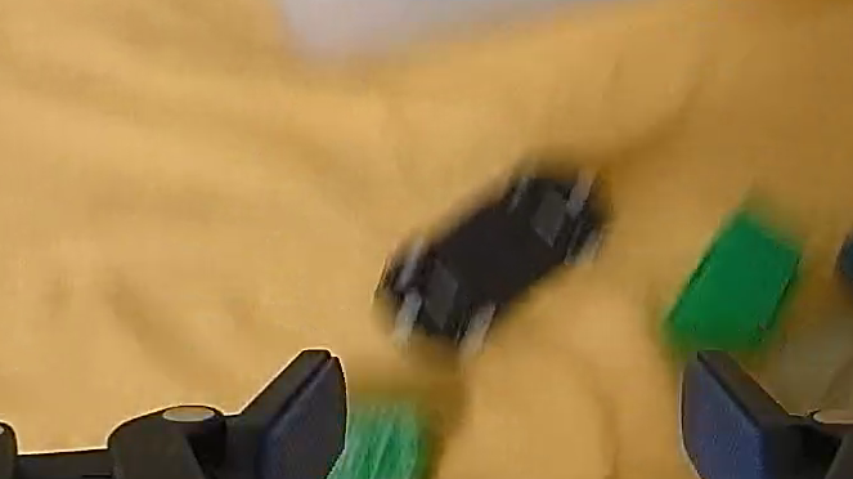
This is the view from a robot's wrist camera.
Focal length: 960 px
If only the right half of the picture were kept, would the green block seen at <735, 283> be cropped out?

No

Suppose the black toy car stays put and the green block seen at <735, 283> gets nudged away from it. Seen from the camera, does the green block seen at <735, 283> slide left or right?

Right

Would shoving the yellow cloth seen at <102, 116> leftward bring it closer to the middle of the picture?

No

